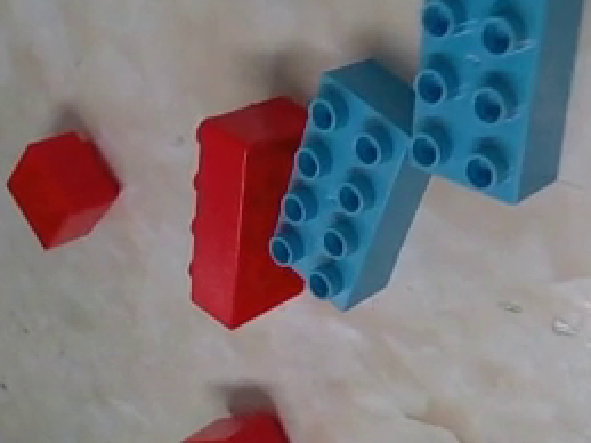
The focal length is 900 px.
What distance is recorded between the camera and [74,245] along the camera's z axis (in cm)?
39.8

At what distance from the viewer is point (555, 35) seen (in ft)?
0.62

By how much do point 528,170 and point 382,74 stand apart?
5.6 cm

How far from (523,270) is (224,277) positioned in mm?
90

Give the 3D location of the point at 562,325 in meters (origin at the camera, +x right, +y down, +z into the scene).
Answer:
(0.070, 0.027, 0.229)

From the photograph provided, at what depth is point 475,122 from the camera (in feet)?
0.65

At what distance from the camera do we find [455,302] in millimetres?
254

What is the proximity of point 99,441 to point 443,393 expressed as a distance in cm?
22.5

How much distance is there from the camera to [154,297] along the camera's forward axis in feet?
1.20

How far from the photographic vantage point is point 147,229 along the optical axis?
35.4 cm

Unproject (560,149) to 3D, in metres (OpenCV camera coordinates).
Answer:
(0.064, -0.017, 0.211)

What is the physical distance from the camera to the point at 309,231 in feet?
0.85

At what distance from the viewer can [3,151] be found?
41.5cm

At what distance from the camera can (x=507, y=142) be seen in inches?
7.86

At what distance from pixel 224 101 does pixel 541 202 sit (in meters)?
0.12

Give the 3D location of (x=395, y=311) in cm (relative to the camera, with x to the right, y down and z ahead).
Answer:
(3.1, 2.7, 27.2)

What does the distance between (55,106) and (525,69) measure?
232 mm

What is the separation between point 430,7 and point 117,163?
18.5 cm
